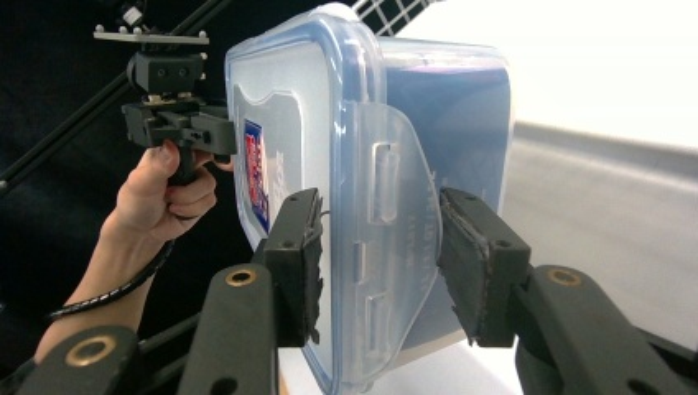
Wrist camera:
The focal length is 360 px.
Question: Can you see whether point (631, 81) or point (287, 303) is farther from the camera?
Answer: point (631, 81)

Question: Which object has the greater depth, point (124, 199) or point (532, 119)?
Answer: point (532, 119)

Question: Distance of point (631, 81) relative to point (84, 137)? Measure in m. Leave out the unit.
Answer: 1.231

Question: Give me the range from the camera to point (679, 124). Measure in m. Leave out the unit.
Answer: 0.336

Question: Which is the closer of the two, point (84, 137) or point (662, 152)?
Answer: point (662, 152)

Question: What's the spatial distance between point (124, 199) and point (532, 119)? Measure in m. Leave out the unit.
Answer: 0.474

